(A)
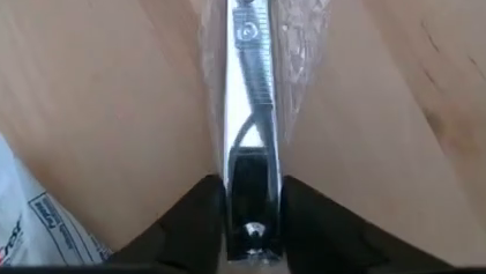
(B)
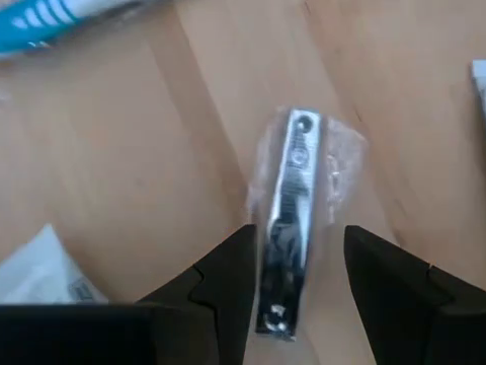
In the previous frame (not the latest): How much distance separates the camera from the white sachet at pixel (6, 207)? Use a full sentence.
The white sachet at pixel (6, 207) sits 9.1 cm from the camera.
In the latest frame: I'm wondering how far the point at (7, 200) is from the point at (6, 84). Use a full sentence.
The actual distance between the point at (6, 84) and the point at (7, 200) is close to 4.2 cm.
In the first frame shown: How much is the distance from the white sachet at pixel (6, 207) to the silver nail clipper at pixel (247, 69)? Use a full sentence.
In the real scene, the white sachet at pixel (6, 207) and the silver nail clipper at pixel (247, 69) are separated by 7.2 cm, point to point.
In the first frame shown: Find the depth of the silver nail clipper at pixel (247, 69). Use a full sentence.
The distance between the lens and the silver nail clipper at pixel (247, 69) is 9.9 cm.
